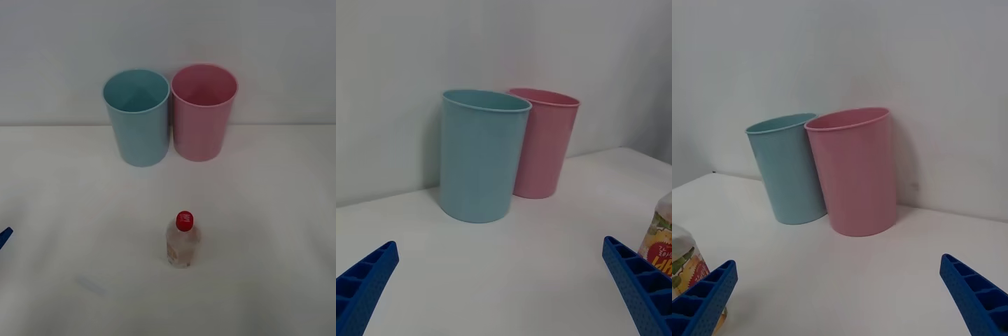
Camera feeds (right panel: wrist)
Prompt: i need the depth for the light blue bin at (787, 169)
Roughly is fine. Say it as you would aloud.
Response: twenty-three inches

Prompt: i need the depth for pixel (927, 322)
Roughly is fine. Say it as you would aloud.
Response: thirteen inches

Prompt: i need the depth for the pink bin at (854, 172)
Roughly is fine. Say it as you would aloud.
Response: nineteen inches

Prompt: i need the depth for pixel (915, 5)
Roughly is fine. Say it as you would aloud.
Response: nineteen inches

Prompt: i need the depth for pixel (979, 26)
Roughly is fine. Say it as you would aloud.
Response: seventeen inches

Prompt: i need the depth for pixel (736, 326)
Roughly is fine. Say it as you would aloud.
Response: fifteen inches

